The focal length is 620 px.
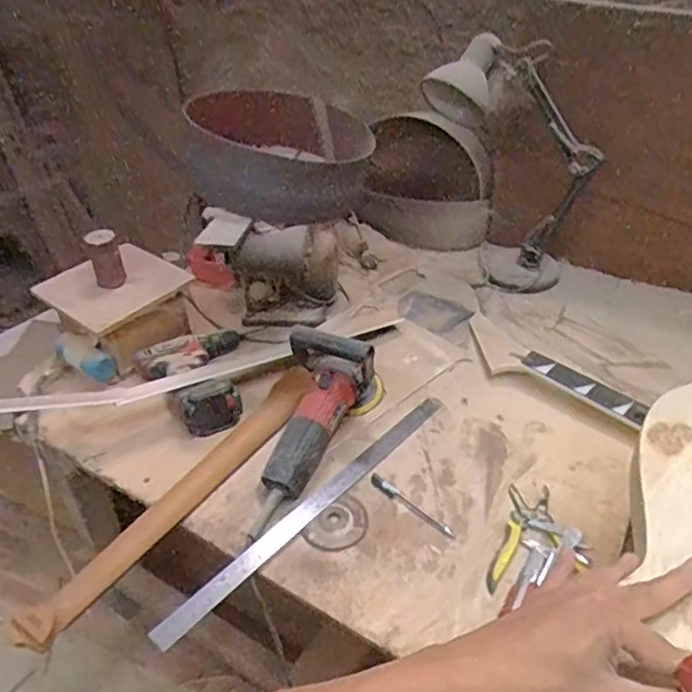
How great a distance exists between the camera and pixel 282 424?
0.943 m

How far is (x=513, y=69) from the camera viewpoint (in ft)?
3.367

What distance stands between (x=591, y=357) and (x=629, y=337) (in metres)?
0.088

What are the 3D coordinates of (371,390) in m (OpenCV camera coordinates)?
(0.039, 0.069, 0.973)

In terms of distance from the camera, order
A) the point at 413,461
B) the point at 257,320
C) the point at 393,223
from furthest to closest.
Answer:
1. the point at 393,223
2. the point at 257,320
3. the point at 413,461

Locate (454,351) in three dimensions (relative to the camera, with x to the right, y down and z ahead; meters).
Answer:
(0.187, 0.010, 1.075)

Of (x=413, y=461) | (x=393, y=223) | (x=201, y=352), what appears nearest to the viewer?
(x=413, y=461)

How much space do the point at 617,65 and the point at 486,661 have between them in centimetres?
98.8

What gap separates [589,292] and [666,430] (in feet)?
2.370

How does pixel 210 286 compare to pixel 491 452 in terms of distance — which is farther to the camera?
pixel 210 286

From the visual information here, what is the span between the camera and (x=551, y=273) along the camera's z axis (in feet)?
4.052

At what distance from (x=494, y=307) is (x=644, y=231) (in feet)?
1.046

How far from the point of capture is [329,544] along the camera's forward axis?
0.795m

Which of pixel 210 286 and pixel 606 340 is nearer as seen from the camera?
pixel 606 340

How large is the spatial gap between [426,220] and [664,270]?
47.8cm

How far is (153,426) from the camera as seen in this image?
1.002 metres

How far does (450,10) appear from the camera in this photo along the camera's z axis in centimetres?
116.4

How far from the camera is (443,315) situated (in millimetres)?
1168

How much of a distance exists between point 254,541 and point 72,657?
0.896 metres

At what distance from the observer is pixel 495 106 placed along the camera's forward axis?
107.4cm

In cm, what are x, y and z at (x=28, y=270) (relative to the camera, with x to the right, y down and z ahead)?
(-96.0, -22.9, 189.2)

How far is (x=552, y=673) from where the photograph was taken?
32.9 centimetres

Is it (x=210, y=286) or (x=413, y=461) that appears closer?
(x=413, y=461)
